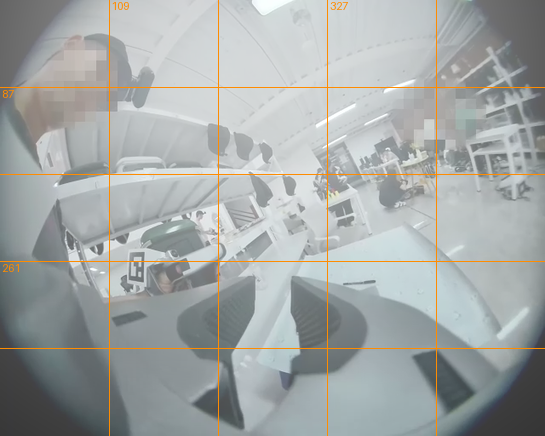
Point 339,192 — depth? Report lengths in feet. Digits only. 7.7
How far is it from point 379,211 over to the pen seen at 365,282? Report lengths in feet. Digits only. 8.9
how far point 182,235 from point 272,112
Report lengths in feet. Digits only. 8.5
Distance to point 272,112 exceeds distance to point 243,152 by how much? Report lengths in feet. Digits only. 3.5
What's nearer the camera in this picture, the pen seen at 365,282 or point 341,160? pen seen at 365,282
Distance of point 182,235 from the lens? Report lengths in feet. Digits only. 1.7
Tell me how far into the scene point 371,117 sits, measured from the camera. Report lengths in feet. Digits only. 11.9
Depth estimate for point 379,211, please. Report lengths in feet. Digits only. 7.6
